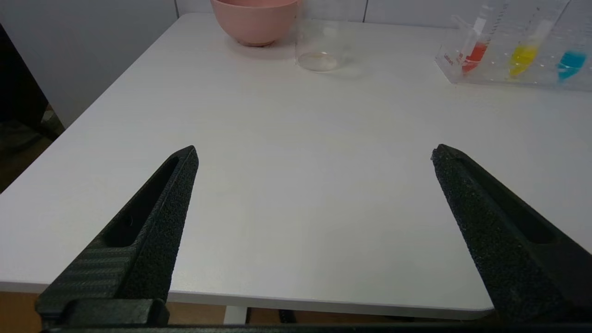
I need to know if the spot at x=530, y=194 is closer than 400 millimeters to the camera. (yes/no) Answer: Yes.
I need to know if the spot at x=403, y=103 is closer than 200 millimeters to the camera. (yes/no) Answer: No.
I need to know if the spot at x=210, y=175 is closer than 100 millimeters to the camera. (yes/no) Answer: No.
I need to know if the spot at x=207, y=42 is closer than 200 millimeters to the camera. (yes/no) Answer: No.
I need to know if the spot at x=290, y=278 is closer than 400 millimeters to the camera. (yes/no) Answer: Yes.
I need to know if the spot at x=106, y=195 is closer than 200 millimeters to the camera. (yes/no) Answer: No.
